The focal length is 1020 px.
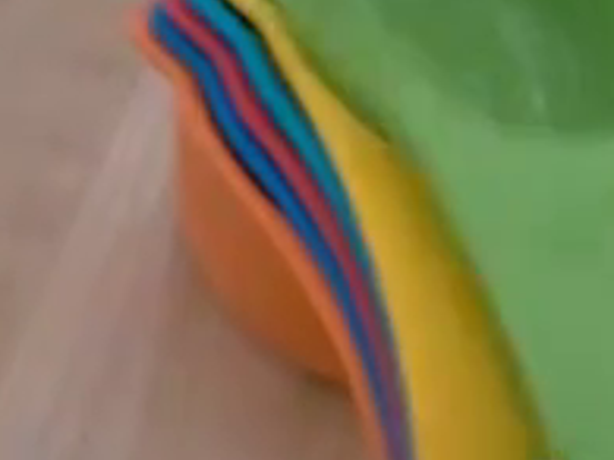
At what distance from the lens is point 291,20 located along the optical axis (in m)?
0.142

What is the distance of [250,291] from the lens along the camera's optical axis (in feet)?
0.613

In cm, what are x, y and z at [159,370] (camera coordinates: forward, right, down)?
(18.8, -2.5, 2.5)

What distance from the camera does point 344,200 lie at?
0.131 meters

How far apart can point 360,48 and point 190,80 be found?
0.026 metres

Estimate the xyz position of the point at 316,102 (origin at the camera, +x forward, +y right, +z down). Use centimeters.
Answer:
(13.5, 0.2, -1.6)

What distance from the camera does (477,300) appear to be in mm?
126

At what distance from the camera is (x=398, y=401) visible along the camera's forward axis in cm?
12.5

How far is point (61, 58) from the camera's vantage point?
0.216 meters

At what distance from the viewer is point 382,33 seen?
0.141 metres

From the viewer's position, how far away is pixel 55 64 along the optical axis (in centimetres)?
21.5

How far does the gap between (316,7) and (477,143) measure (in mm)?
29

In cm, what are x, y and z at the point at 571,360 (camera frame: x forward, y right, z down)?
(12.3, 3.3, 1.6)

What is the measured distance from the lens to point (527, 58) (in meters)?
0.154
